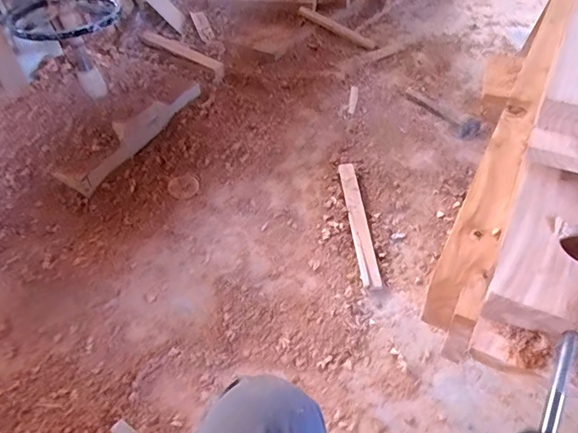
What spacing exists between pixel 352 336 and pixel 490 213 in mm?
611

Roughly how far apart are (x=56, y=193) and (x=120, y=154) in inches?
8.79

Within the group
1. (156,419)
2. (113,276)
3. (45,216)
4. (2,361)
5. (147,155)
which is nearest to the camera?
(156,419)

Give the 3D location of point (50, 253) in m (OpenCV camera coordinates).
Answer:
(-0.667, 0.105, 1.275)

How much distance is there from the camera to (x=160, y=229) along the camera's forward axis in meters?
1.295

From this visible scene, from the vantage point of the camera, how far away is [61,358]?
1.032 metres

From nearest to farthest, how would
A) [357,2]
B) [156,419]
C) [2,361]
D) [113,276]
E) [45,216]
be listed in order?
[156,419]
[2,361]
[113,276]
[45,216]
[357,2]

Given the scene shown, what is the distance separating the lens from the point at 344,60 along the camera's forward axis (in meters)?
1.916

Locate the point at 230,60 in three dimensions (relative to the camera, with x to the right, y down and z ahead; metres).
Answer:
(-0.250, -0.668, 1.951)

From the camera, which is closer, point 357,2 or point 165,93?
point 165,93

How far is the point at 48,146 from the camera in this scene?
145.0 cm

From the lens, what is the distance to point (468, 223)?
1.502ft

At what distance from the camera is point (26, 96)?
157.6 cm

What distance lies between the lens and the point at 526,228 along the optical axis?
37.0 cm

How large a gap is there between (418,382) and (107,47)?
180.6 centimetres

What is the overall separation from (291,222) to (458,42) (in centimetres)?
129.7

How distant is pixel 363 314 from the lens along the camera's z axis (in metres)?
1.056

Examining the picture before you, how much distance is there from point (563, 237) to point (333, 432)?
660mm

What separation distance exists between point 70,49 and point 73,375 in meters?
1.035

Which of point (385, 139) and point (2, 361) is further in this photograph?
point (385, 139)

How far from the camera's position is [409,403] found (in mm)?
918

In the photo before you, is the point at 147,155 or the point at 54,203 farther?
the point at 147,155

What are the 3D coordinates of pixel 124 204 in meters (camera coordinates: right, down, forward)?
(-0.493, -0.036, 1.364)
